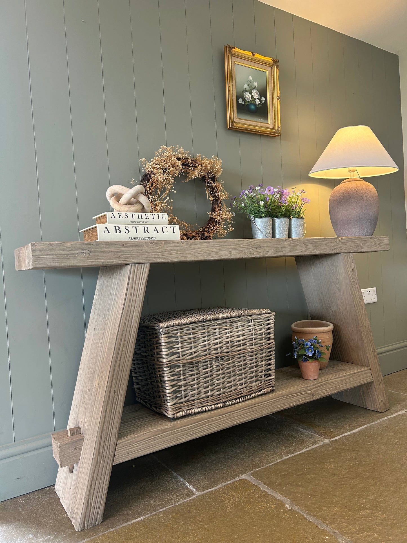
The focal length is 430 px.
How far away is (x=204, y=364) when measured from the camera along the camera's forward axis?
4.56 feet

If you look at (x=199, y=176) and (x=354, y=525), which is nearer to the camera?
(x=354, y=525)

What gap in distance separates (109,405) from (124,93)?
115 cm

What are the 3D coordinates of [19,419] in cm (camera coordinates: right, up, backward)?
(-61, -49, -141)

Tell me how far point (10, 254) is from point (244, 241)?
78cm

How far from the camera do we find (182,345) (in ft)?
4.39

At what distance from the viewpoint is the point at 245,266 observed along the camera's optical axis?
1.98 metres

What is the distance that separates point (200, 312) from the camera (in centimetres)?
157

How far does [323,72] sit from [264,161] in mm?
681

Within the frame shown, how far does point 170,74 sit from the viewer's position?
1755 millimetres

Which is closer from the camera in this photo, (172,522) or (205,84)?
(172,522)

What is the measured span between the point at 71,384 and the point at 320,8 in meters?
2.09

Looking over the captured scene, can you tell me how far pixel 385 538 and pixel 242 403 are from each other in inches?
22.1

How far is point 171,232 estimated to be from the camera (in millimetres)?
1333

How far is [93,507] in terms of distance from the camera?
3.87 feet

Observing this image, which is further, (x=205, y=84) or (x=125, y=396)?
(x=205, y=84)

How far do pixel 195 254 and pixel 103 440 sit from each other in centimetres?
60

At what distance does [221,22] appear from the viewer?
1.91 metres

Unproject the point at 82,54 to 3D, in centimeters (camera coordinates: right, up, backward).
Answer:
(-44, 79, -154)

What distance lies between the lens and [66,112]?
1.51 metres

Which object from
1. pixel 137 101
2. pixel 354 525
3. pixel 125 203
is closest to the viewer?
pixel 354 525

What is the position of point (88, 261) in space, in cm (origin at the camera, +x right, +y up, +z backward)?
(-30, 3, -112)

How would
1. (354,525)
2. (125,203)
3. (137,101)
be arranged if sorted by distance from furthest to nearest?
(137,101) > (125,203) > (354,525)
